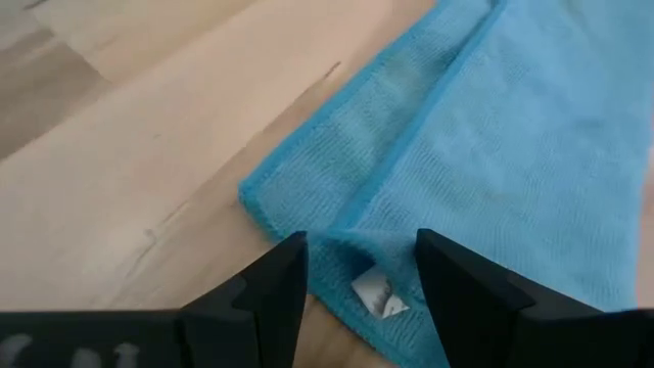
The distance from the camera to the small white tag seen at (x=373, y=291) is 117 mm.
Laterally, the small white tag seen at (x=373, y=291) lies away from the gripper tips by 5 mm right.
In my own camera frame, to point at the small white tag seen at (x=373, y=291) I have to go down.
